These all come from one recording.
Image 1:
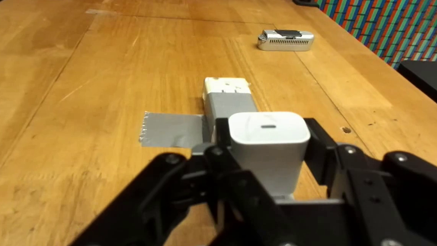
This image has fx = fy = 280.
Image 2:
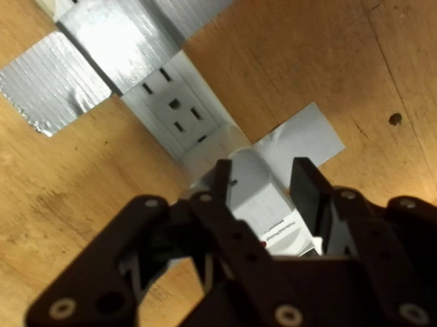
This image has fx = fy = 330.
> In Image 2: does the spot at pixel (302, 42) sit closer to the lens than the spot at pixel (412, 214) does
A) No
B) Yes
A
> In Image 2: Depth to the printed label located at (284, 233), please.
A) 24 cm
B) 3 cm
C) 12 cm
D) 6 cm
A
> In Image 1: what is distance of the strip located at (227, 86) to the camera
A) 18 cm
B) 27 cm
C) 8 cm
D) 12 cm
B
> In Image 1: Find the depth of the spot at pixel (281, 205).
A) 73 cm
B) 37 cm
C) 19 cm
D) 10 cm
D
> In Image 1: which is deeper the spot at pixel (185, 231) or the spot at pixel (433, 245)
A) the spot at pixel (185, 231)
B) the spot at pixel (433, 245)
A
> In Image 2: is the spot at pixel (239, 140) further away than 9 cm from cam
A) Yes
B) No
A
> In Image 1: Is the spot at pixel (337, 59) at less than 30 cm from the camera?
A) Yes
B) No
B
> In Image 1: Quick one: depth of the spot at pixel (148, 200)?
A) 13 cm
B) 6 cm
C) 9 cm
C
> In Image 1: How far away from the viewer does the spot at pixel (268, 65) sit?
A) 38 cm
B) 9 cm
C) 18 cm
A
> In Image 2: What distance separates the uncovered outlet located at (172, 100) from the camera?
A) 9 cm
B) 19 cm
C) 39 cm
B
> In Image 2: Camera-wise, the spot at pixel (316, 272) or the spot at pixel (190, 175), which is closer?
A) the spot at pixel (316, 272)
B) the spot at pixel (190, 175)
A
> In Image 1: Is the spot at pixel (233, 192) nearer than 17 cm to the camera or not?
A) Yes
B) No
A
